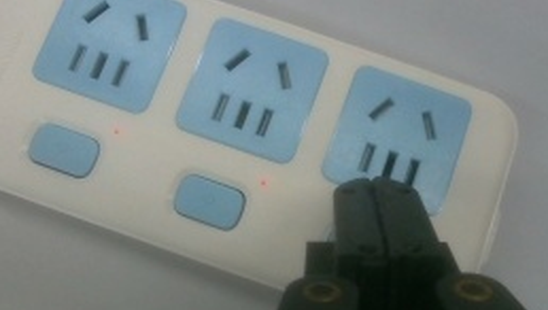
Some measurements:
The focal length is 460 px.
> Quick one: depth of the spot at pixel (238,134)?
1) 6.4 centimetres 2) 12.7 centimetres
2
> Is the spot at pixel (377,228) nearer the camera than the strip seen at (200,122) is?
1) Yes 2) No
1
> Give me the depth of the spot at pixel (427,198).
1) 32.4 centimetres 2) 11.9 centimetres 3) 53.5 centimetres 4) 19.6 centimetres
2
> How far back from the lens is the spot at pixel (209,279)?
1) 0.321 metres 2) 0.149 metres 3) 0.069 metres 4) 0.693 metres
2
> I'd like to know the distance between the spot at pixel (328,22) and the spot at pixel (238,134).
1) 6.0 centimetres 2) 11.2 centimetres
1
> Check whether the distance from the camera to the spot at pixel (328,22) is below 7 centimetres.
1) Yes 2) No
2
